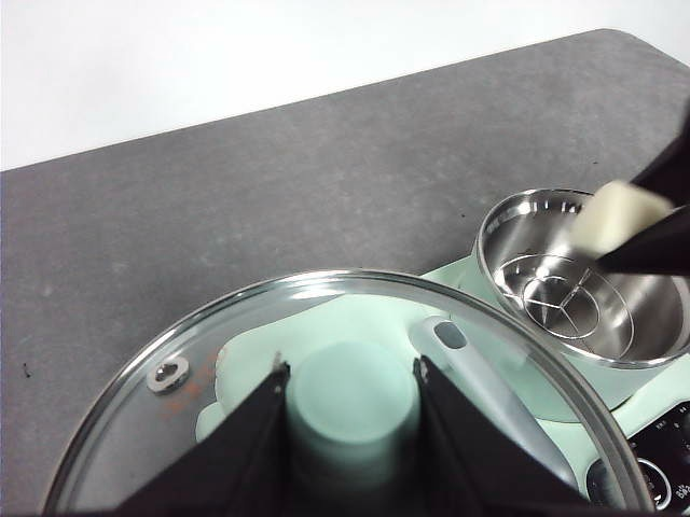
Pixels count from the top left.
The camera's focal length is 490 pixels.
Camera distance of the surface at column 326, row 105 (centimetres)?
69.5
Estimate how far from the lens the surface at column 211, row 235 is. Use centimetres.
52.1
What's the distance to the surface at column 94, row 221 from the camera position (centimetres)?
52.1
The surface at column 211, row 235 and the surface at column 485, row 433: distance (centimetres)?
47.3
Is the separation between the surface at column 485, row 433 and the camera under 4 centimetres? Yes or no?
no
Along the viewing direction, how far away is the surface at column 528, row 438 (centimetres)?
15.6
